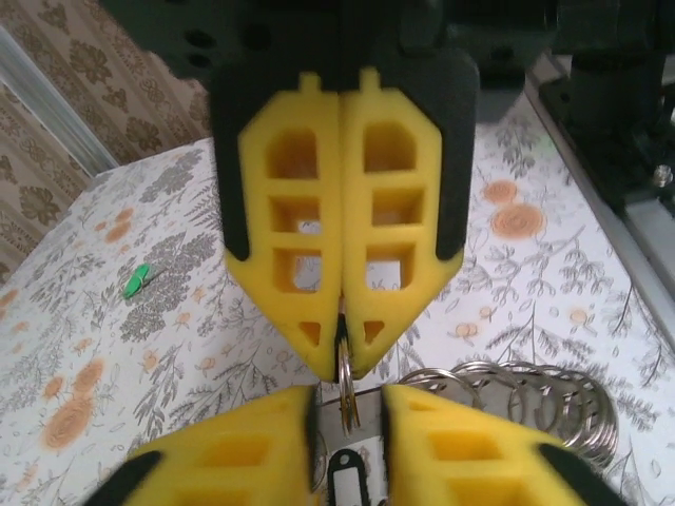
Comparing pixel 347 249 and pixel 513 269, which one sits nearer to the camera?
pixel 347 249

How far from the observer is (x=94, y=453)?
305 mm

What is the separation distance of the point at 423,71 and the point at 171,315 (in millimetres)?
370

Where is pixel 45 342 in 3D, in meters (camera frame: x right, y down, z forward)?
(-0.313, 0.094, 0.431)

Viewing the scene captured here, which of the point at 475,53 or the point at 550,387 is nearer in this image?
the point at 475,53

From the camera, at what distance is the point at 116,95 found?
706 millimetres

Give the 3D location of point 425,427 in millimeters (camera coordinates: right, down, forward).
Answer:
(15, 30, 70)

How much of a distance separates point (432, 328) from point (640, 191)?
0.180 m

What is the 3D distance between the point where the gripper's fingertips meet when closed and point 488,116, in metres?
0.094

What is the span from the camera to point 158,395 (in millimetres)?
324

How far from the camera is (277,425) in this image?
0.072 metres

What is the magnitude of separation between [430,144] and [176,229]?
18.71 inches

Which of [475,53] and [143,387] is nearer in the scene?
[475,53]

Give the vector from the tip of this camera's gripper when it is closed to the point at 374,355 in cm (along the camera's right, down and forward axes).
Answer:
(0.6, -1.2, -0.3)

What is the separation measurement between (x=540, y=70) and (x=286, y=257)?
19.42 inches

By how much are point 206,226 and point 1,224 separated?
38.0 cm

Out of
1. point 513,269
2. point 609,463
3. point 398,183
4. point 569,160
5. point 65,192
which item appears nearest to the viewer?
point 398,183

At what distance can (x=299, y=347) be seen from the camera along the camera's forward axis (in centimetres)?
9.0

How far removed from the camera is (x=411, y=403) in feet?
0.262

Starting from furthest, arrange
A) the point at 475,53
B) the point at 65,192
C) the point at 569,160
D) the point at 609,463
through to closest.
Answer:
1. the point at 65,192
2. the point at 569,160
3. the point at 609,463
4. the point at 475,53

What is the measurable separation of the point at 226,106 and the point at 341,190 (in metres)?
0.028

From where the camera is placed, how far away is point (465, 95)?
0.253ft

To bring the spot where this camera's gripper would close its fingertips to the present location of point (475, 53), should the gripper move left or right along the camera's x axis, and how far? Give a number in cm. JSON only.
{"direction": "right", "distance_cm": 3.2}

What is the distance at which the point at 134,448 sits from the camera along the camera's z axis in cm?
29.6

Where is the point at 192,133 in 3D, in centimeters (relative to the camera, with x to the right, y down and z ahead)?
(-27.2, -22.0, 74.8)

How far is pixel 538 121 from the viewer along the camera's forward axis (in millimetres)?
401

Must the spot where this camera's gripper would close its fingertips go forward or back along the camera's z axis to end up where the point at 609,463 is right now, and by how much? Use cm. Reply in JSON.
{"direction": "forward", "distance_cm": 10.1}
